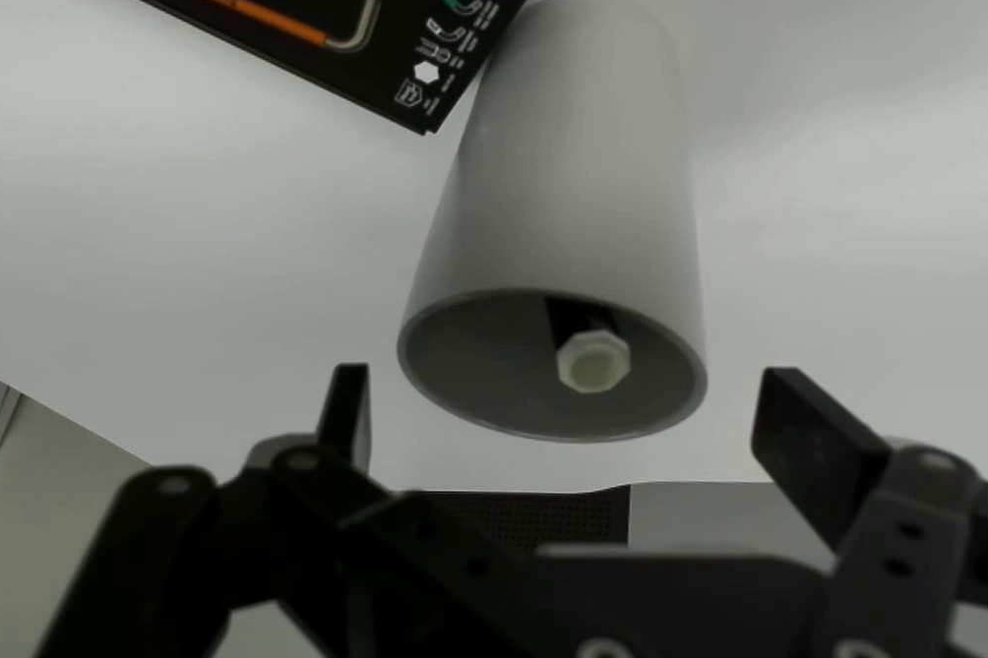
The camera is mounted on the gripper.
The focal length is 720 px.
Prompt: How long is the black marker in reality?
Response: 0.9 inches

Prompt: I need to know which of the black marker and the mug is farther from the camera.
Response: The mug

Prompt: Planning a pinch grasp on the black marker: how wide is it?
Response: 0.6 inches

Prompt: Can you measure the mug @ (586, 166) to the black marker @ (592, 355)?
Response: 2.1 inches

